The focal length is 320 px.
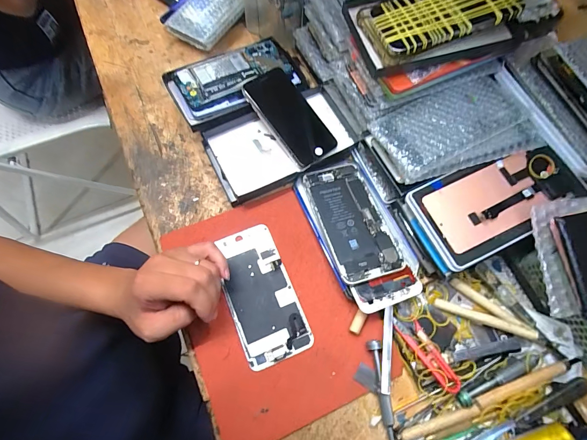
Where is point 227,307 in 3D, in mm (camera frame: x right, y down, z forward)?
(-75, 99, 363)

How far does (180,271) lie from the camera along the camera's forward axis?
0.992 feet

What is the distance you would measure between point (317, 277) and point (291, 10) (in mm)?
374

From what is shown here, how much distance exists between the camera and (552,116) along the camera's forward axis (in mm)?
368

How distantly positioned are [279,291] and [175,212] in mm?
167

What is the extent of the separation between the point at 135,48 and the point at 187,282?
39.5 cm

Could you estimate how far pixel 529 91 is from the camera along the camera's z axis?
0.377 metres

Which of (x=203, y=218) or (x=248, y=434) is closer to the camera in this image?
(x=248, y=434)

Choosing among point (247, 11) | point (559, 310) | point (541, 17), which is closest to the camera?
point (559, 310)

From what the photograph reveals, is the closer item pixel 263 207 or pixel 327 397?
pixel 327 397

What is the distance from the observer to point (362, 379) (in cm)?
34.3

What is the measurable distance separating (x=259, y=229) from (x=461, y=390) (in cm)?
27.8

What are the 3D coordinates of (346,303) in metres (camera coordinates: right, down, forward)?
(0.062, 0.097, 0.373)

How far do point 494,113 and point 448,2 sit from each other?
5.08 inches

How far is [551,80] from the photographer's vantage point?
368mm

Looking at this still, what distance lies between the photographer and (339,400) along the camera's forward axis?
0.338 m

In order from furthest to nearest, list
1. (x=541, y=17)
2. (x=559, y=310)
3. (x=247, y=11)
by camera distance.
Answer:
(x=247, y=11) → (x=541, y=17) → (x=559, y=310)

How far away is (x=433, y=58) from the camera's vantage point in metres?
0.330

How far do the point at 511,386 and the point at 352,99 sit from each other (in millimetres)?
364

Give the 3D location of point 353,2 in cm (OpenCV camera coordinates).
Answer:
(6.6, -23.8, 35.0)

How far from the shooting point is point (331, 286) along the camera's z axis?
1.241 ft

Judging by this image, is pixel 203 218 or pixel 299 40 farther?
pixel 299 40

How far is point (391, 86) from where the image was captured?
345 mm
